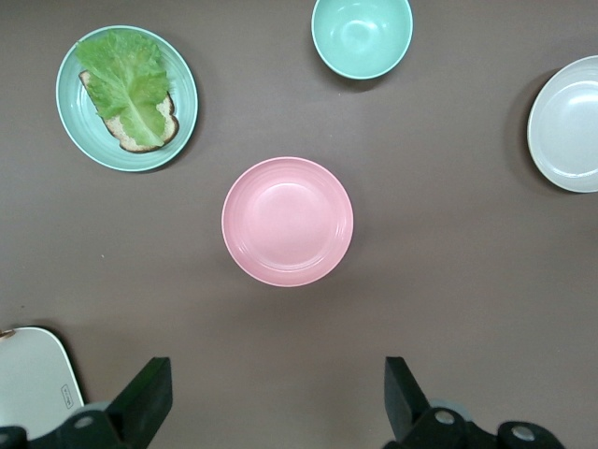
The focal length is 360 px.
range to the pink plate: 22.2 in
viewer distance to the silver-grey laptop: not in view
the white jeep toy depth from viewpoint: white jeep toy not visible
